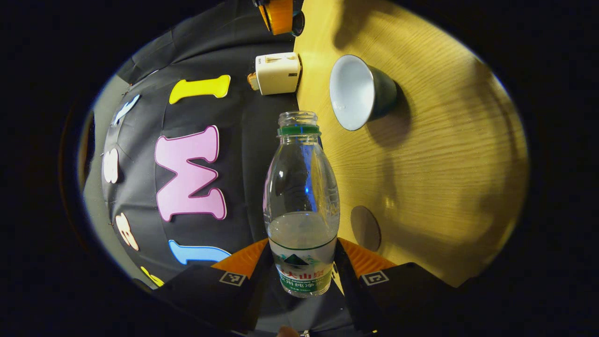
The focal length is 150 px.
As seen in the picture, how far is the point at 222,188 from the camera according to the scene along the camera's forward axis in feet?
1.415

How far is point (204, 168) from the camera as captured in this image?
0.415 metres

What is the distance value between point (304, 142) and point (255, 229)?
45.2 cm

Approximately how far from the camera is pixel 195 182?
1.324ft

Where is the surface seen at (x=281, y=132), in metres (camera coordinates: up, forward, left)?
(0.030, 0.098, 0.013)

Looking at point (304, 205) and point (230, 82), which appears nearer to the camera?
point (304, 205)

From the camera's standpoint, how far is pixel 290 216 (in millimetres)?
96

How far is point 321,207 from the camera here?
0.316ft

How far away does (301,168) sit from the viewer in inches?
3.70

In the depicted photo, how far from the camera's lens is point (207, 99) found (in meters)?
0.429

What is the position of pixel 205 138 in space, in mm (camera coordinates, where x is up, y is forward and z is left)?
(124, 422, 321)

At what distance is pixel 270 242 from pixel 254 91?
55.9 cm

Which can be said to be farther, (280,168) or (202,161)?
(202,161)

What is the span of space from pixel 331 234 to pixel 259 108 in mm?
525

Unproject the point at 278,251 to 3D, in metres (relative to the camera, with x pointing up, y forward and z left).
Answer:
(-0.071, 0.100, 0.017)

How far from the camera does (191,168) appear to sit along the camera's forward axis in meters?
0.400

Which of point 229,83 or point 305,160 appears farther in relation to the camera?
point 229,83

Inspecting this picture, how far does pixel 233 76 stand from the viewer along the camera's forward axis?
0.442 meters

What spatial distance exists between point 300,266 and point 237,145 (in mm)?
454

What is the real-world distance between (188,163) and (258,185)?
26.0cm

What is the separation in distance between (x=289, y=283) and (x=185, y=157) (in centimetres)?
50.7
